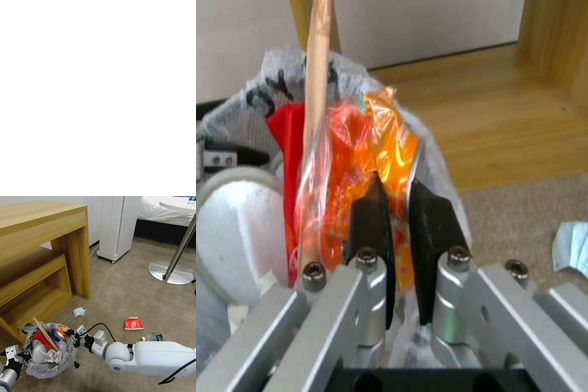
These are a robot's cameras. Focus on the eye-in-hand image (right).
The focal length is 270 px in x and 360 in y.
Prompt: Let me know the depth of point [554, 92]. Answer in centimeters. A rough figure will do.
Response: 65 cm

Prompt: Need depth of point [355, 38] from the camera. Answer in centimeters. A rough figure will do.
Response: 89 cm

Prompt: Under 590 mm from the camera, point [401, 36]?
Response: no

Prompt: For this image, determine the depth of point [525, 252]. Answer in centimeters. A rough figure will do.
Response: 50 cm

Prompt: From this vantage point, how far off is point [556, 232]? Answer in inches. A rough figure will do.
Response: 20 in

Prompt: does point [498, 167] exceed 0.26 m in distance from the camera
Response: yes

